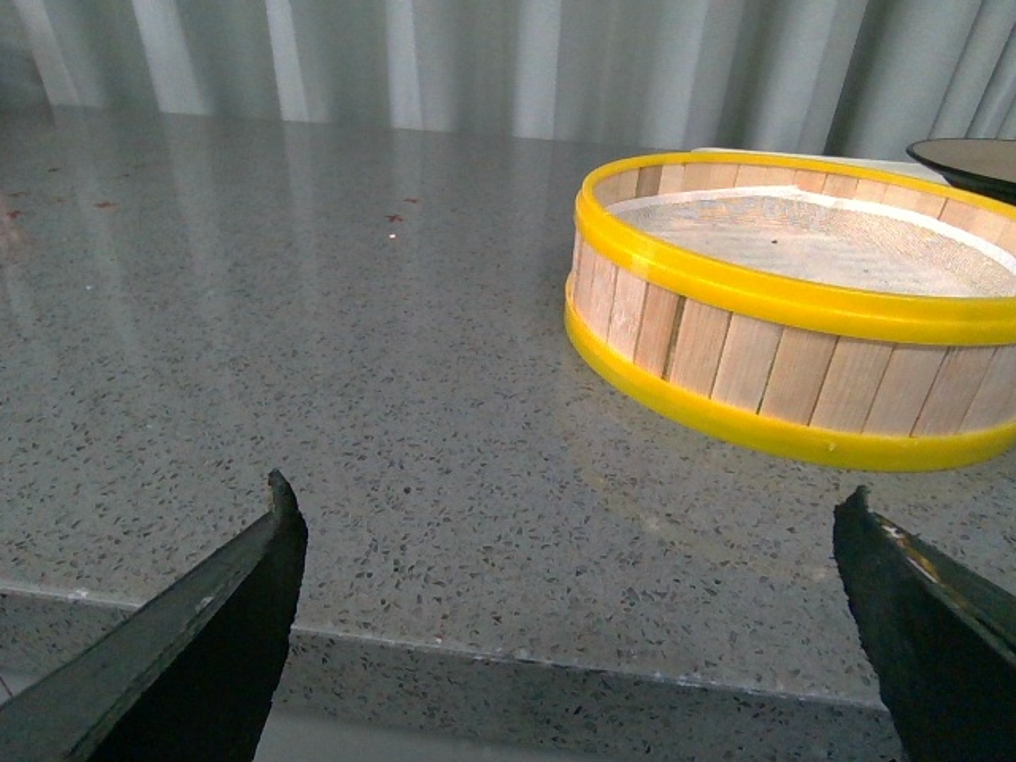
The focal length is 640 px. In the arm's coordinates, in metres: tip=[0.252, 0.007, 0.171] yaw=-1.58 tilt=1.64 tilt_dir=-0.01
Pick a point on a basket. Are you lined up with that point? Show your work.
Basket: pixel (805, 365)
Spot straight below the gripper: below the picture
Offset right in the picture ~ 0.094 m
Offset up in the picture ~ 0.116 m
Picture right, in the arm's axes = (cos(yaw), sin(yaw)) = (cos(-1.58), sin(-1.58)) = (-0.009, -1.000)
Picture up, in the arm's axes = (-sin(yaw), cos(yaw)) = (1.000, -0.009)
Move = offset right * picture right + offset up * picture up = 0.094 * (-0.009, -1.000) + 0.116 * (1.000, -0.009) = (0.115, -0.095) m
Goal = tip + move = (0.252, 0.007) + (0.115, -0.095) = (0.367, -0.088) m
Distance to move = sqrt(0.115**2 + (-0.095)**2) = 0.149 m
Lined up (within 0.02 m)? 0.149 >= 0.02, so no
